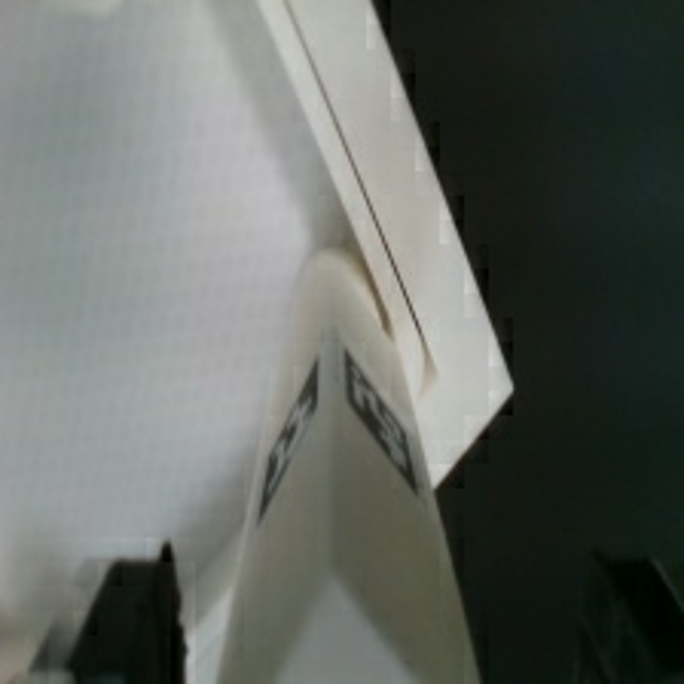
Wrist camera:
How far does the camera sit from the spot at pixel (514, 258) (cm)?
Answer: I'd estimate 19.7 centimeters.
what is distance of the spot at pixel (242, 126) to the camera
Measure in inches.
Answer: The spot at pixel (242, 126) sits about 7.0 inches away.
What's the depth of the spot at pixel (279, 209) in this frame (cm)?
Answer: That's 18.4 centimeters.
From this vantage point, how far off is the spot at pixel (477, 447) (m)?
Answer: I'd say 0.210 meters.
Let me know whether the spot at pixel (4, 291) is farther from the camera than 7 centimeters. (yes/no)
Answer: Yes.
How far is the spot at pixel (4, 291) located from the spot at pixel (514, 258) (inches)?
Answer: ~7.8 inches
